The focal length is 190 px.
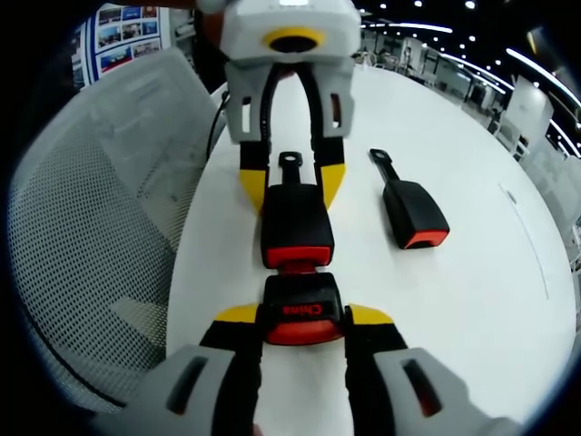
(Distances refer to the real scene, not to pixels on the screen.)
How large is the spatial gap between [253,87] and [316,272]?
13.4 centimetres

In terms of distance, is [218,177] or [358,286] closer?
[358,286]

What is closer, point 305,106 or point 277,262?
point 277,262

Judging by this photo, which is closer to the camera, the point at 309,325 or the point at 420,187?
the point at 309,325

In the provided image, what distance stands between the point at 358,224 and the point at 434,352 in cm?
13.7

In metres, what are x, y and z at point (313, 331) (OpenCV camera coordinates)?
(0.010, 0.064, 0.100)

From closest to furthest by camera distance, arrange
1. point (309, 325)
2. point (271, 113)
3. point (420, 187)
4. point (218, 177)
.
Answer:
1. point (309, 325)
2. point (420, 187)
3. point (218, 177)
4. point (271, 113)

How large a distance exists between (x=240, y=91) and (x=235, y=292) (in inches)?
5.74

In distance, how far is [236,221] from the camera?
170mm

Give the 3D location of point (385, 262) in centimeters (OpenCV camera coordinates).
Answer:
(7.4, 3.3, 14.6)

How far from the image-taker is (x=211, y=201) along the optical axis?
184 millimetres

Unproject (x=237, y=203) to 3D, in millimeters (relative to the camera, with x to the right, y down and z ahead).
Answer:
(-58, -20, 182)

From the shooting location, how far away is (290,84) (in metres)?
0.470

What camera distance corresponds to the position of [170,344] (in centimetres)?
10.1

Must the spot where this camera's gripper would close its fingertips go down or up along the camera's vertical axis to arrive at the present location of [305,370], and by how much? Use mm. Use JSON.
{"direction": "down", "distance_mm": 35}

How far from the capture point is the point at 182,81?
0.200m

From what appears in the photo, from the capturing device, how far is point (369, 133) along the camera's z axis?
0.912 ft

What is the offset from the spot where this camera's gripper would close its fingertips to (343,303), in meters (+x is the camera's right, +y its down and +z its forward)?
(0.030, -0.003, 0.003)

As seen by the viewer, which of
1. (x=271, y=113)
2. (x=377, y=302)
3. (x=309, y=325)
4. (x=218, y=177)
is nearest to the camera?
(x=309, y=325)

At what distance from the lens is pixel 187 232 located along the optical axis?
16.1cm

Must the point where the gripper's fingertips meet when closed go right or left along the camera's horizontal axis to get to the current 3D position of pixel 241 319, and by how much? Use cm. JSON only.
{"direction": "left", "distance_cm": 3.2}

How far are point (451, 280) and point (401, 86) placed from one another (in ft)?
3.077

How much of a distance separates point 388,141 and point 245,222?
10.02 inches

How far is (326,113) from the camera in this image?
0.409 feet

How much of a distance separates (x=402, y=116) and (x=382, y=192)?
0.309m

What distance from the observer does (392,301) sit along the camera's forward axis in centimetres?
12.7

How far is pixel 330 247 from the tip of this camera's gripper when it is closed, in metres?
0.049
